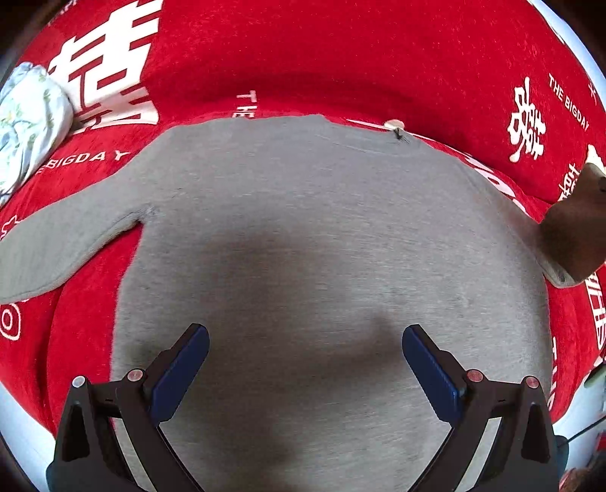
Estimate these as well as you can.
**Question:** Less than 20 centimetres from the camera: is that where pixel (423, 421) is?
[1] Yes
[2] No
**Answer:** [1] Yes

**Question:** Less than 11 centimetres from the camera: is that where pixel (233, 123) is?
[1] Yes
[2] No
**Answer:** [2] No

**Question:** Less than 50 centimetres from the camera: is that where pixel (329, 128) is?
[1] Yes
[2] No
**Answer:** [1] Yes

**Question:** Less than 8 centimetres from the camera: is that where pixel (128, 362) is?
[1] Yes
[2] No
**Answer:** [2] No

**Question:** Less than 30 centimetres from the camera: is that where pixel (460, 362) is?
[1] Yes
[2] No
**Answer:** [1] Yes

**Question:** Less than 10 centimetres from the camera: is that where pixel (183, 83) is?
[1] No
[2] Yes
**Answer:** [1] No

